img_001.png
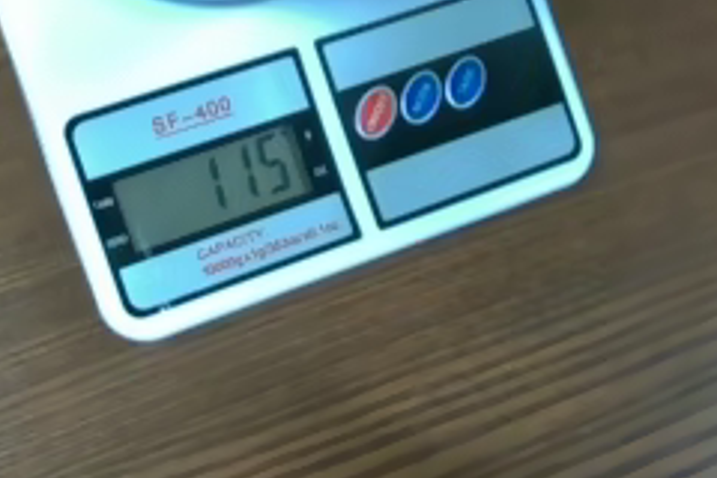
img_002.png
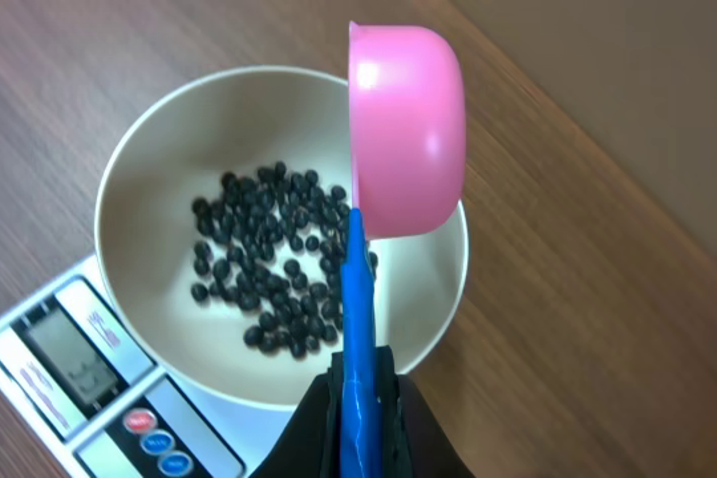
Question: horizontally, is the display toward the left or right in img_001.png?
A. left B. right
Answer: A

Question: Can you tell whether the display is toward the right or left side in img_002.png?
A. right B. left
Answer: B

